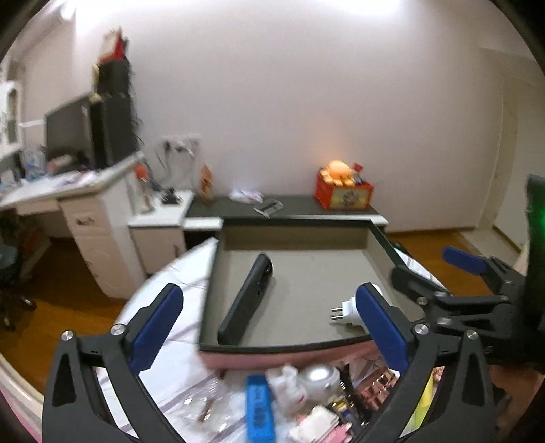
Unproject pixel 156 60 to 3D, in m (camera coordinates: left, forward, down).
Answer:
(0.629, 0.790, -0.932)

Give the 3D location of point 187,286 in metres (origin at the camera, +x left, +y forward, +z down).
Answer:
(0.116, 0.282, 0.091)

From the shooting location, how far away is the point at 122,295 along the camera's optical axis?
961 mm

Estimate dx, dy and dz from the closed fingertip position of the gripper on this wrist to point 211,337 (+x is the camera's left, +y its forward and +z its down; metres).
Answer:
(0.059, 0.064, 0.085)

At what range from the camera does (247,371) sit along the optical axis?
182mm

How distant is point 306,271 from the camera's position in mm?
323

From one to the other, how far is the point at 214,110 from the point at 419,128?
4.862ft

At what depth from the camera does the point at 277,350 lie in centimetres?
16.3

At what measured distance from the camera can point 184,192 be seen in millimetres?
1207

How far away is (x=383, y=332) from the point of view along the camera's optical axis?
0.237 feet

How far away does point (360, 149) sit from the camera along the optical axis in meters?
1.243

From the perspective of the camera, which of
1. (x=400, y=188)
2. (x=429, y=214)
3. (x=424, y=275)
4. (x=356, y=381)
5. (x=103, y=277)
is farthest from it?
(x=429, y=214)

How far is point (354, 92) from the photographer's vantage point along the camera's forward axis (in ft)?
3.393

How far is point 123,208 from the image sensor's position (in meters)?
0.853

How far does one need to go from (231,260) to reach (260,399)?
0.221m

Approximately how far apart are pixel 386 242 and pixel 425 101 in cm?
159.6

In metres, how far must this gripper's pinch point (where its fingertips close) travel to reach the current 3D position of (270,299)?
0.157

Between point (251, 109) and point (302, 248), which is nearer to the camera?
point (302, 248)

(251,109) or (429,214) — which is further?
(429,214)

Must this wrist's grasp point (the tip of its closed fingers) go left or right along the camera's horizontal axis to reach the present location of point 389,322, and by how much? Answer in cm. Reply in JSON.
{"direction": "right", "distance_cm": 5.1}

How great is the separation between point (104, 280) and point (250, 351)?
117.1cm

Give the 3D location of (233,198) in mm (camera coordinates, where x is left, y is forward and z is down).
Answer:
(200, 1234, -153)

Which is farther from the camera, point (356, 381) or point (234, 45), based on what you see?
point (234, 45)

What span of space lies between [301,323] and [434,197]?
2.055 m

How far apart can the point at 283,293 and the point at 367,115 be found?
4.326 feet

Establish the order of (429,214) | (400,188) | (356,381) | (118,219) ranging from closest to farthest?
(356,381)
(118,219)
(400,188)
(429,214)

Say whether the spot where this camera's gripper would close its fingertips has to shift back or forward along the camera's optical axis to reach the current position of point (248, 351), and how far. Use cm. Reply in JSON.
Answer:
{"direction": "forward", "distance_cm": 3.1}
